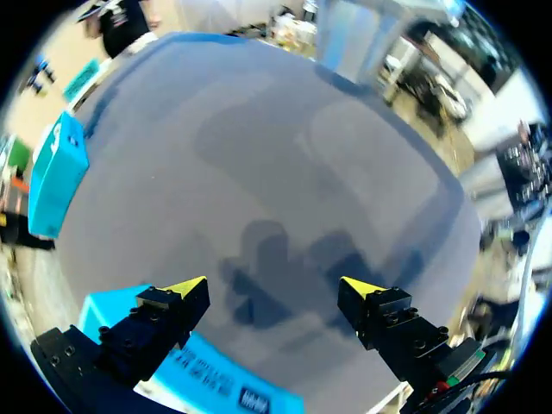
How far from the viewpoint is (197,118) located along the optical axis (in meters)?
0.320

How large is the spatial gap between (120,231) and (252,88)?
416 millimetres

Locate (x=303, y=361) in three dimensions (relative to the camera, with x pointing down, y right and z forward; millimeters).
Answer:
(254, 48, 227)

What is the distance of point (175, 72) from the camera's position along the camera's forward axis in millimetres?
369

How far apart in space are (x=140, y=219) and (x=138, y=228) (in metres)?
0.018

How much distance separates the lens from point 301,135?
0.309 meters

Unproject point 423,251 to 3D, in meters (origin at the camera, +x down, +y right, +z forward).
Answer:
(0.079, 0.295, 0.264)

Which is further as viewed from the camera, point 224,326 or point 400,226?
point 400,226

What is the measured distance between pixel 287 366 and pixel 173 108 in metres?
0.576

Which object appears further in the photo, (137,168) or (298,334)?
(137,168)

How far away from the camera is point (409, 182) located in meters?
0.293

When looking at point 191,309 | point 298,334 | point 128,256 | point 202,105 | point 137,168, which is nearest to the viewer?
point 191,309

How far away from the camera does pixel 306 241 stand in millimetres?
270

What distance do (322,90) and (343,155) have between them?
0.178 metres

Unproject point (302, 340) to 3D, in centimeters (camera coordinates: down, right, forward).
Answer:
(20.7, 4.5, 23.7)

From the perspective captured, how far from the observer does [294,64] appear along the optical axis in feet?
1.196

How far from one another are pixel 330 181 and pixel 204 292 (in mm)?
254

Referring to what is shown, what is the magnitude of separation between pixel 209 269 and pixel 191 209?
102mm

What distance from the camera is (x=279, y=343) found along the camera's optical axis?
0.774ft

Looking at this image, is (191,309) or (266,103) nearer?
(191,309)

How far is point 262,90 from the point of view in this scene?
0.337 m

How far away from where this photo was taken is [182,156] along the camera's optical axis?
30.1 centimetres

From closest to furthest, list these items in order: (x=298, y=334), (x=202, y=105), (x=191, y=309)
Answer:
1. (x=191, y=309)
2. (x=298, y=334)
3. (x=202, y=105)
